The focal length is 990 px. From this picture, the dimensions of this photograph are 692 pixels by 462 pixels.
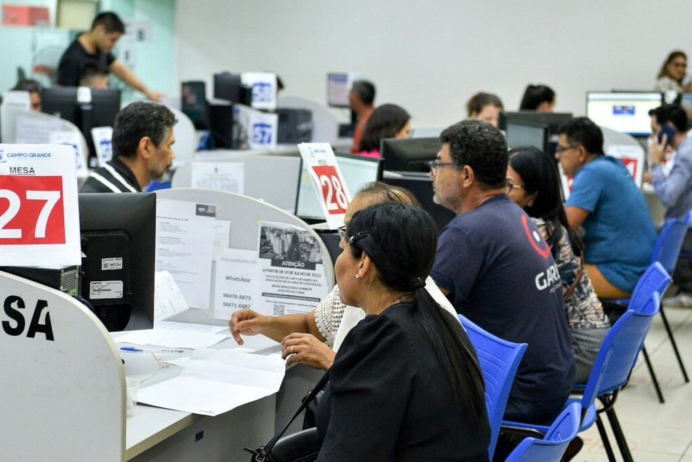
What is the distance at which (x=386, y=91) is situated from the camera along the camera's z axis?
10.3 meters

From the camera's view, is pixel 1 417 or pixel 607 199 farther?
pixel 607 199

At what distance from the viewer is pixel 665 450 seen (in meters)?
3.86

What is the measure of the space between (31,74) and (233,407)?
25.5 ft

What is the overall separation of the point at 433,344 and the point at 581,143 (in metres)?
2.89

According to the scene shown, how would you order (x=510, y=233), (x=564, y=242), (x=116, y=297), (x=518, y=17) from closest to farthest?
(x=116, y=297), (x=510, y=233), (x=564, y=242), (x=518, y=17)

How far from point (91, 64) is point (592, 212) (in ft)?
12.8

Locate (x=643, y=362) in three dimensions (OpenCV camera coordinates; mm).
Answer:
(1530, 675, 5187)

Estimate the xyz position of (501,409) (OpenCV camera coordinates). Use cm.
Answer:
(34, 39, 218)

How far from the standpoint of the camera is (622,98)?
7.73 meters

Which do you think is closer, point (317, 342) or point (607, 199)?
point (317, 342)

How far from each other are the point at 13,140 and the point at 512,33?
17.6 ft

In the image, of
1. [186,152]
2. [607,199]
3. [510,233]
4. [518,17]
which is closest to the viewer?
[510,233]

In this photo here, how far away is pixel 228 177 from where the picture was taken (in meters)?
3.84

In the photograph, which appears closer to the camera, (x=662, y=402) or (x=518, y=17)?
(x=662, y=402)

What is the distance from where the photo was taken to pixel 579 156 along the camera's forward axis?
4.43 metres

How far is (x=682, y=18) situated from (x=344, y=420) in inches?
330

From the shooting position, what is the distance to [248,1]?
10811mm

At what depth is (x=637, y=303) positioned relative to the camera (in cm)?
307

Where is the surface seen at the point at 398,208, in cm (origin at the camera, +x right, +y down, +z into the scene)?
(9, -4, 181)

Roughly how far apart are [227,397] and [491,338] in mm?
627

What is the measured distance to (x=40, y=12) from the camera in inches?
361

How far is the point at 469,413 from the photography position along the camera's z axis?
5.63 ft
